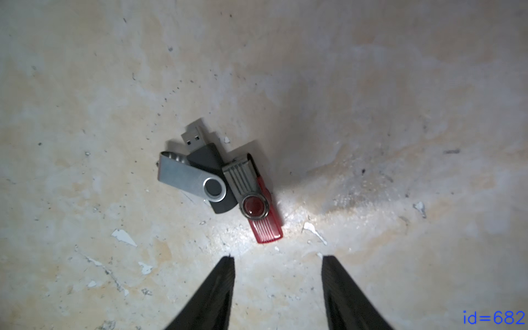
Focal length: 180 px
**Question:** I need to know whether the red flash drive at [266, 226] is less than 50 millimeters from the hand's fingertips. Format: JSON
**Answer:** {"value": true}

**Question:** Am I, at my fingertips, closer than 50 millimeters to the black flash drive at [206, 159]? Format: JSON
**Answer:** {"value": false}

